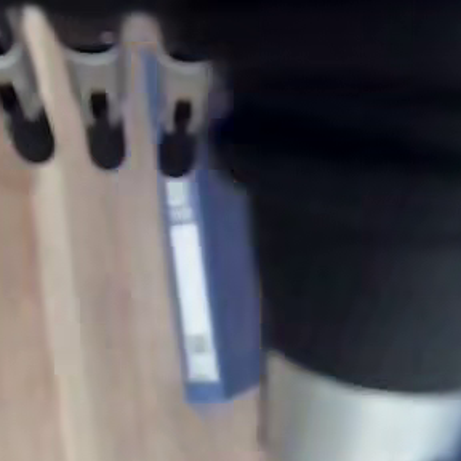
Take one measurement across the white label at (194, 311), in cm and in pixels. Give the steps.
Real size ≈ 12.9 cm
Edge pixels: (182, 224), (204, 381)
Size in the image = sqrt((204 - 182)^2 + (381 - 224)^2) = 159 px
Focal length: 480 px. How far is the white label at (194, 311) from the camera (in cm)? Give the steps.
Distance = focal length * real size / size in the image = 480 * 12.9 / 159 = 38.9 cm
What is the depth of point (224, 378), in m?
0.393
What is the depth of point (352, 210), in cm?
5.6
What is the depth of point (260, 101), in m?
0.059
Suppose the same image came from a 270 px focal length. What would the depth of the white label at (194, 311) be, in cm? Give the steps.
Distance = focal length * real size / size in the image = 270 * 12.9 / 159 = 21.9 cm
